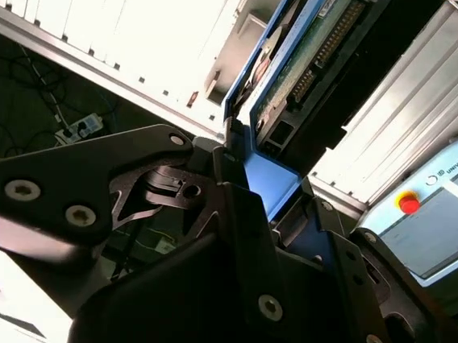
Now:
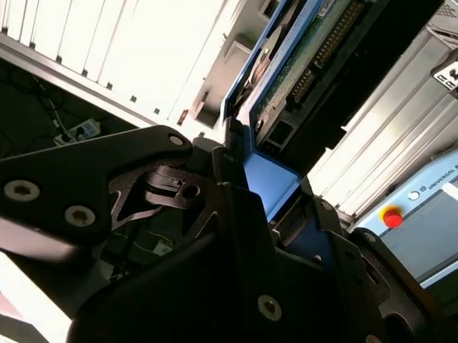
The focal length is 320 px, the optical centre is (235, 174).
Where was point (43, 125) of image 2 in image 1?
[45, 120]
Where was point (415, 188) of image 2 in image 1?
[433, 172]
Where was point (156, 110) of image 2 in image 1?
[165, 92]
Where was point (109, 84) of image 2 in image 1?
[116, 64]
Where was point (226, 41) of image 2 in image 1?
[239, 17]
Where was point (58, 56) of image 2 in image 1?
[64, 35]
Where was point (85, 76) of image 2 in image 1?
[91, 55]
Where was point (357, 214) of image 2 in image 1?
[371, 201]
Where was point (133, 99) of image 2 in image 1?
[141, 80]
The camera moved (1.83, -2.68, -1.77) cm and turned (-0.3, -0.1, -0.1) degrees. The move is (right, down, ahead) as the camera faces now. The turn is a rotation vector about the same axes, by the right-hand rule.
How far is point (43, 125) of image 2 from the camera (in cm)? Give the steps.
In image 1: (45, 120)
Lens distortion: small
Corrected for the turn = (45, 120) rotated by (0.3, 0.1, 0.1) degrees = (46, 118)
Disparity in y = 118 - 125 = -7 px, too small to triangulate
Estimated depth: about 140.4 cm
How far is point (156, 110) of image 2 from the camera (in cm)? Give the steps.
In image 1: (165, 92)
Lens distortion: small
Corrected for the turn = (165, 92) rotated by (0.3, 0.1, 0.1) degrees = (166, 90)
Disparity in y = 90 - 110 = -20 px
Pixels from centre = 90 - 174 = -84 px
Depth = (focal length * move down - pixels from centre * move ahead) / disparity = (320 * (-2.68) - (-84) * (-1.77)) / (-20) = (-857.6 - 148.68) / (-20) = -1006.28 / (-20) = 50.3 cm
